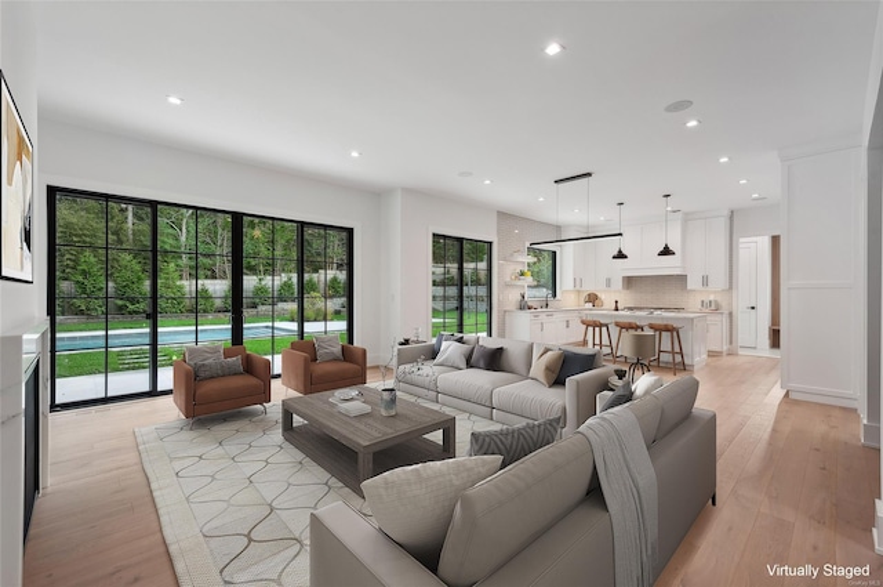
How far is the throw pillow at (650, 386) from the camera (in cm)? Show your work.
Opposite edges: (632, 398), (663, 379)
Real span ≈ 22.9 cm
Span in pixels = √((663 − 632)² + (398 − 379)²) = 36 px
Focal length ≈ 400 px
Depth = focal length × real span / span in pixels = 400 × 22.9 / 36 = 254.4 cm
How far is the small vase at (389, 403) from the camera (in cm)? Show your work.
Opposite edges: (388, 387), (388, 416)
Real span ≈ 22.0 cm
Span in pixels = 416 − 387 = 29 px
Depth = focal length × real span / span in pixels = 400 × 22.0 / 29 = 303.4 cm
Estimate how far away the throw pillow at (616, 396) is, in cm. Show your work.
Opposite edges: (630, 381), (600, 412)
Real span ≈ 25.2 cm
Span in pixels = √((630 − 600)² + (412 − 381)²) = 43 px
Depth = focal length × real span / span in pixels = 400 × 25.2 / 43 = 234.4 cm
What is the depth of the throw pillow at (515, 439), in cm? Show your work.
Opposite edges: (468, 452), (559, 436)
Real span ≈ 36.7 cm
Span in pixels = √((559 − 468)² + (452 − 436)²) = 92 px
Depth = focal length × real span / span in pixels = 400 × 36.7 / 92 = 159.6 cm
